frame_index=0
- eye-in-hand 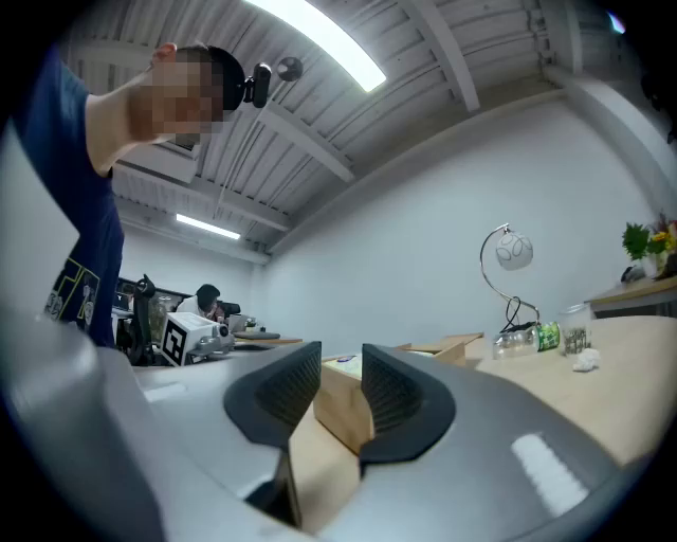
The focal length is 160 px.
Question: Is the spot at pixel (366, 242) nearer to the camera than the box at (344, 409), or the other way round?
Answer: The box at (344, 409)

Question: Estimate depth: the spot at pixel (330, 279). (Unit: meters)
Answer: 1.937 m

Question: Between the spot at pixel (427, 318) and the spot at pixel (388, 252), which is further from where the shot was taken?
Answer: The spot at pixel (388, 252)

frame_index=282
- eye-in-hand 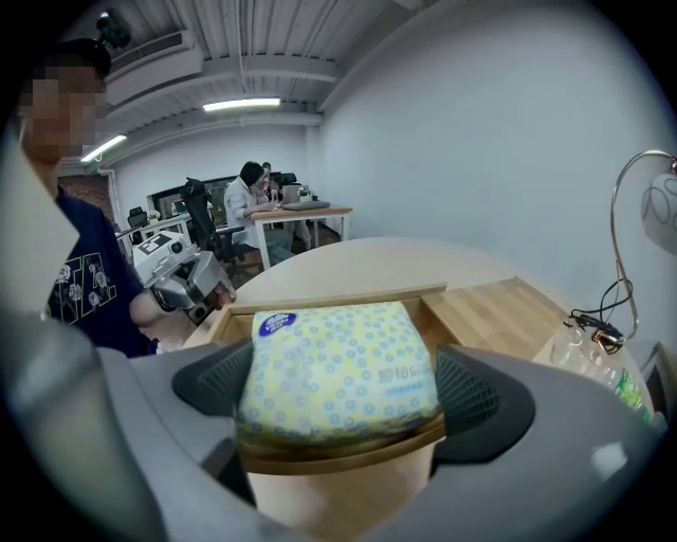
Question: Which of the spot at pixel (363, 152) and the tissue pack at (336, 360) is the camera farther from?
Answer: The spot at pixel (363, 152)

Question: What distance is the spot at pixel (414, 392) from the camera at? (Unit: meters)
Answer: 0.067 m

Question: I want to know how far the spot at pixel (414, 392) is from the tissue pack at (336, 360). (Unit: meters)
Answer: 0.045 m

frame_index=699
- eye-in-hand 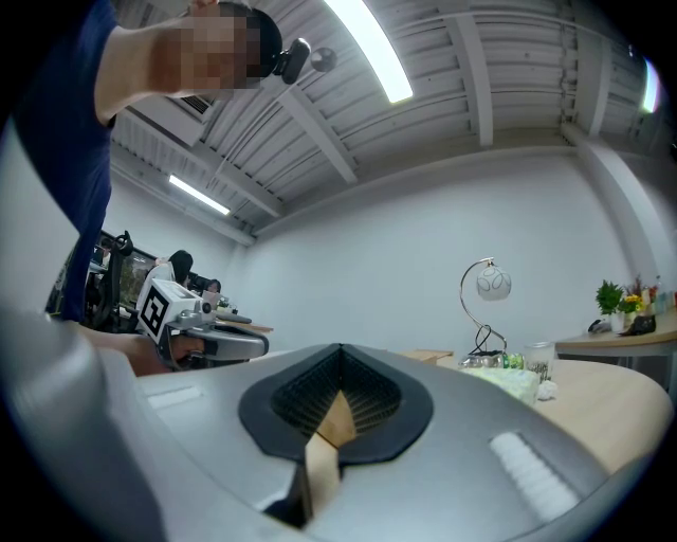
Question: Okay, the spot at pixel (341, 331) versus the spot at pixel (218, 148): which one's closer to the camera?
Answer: The spot at pixel (341, 331)

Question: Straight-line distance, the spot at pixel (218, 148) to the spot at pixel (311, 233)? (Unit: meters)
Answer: 2.077 m

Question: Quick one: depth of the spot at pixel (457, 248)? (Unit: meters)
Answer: 1.137 m

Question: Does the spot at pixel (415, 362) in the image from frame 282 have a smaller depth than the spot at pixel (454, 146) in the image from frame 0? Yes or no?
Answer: Yes

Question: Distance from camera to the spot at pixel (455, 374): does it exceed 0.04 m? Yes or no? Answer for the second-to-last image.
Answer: Yes

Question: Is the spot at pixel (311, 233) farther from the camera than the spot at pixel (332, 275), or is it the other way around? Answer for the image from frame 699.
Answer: The spot at pixel (311, 233)

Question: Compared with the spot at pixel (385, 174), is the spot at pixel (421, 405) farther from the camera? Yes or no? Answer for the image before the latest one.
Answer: No

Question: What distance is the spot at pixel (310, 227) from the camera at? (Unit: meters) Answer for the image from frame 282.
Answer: 2.736 m

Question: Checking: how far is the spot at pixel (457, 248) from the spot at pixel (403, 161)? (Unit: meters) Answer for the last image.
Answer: 1.239 m

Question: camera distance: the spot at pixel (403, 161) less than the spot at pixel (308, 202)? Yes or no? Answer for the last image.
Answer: Yes

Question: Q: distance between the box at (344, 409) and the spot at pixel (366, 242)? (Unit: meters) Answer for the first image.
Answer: 1.624 m

